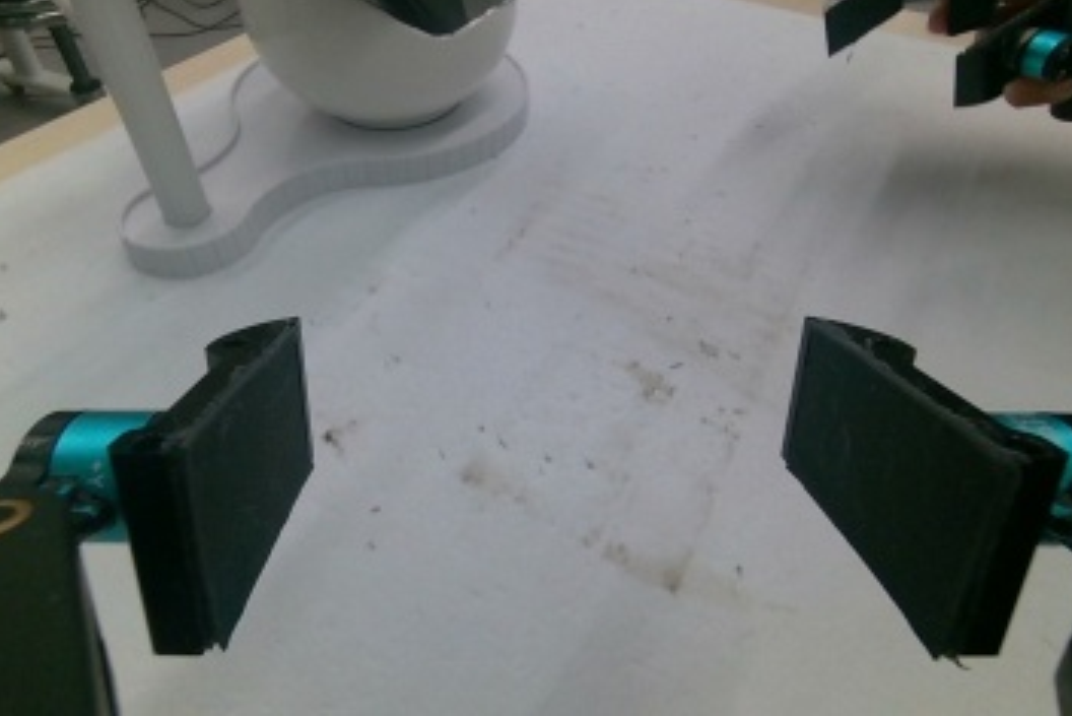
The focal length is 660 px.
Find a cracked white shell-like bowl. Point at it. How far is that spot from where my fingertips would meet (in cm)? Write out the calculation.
Where the fingertips would meet: pixel (546, 394), depth ≈ 11.4 cm
Cracked white shell-like bowl: pixel (385, 74), depth ≈ 30.0 cm
Ahead = object depth - fingertip depth = 30.0 - 11.4 = 18.6 cm
Right of the fingertips ≈ -5.8 cm
Down from the fingertips ≈ -13.3 cm
Straight-line distance = sqrt(ahead^2 + right^2 + down^2) = sqrt(18.6^2 + (-5.8)^2 + (-13.3)^2) = 23.6 cm
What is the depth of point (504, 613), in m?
0.187
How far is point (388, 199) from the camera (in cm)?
32.4
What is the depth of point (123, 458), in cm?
6.9
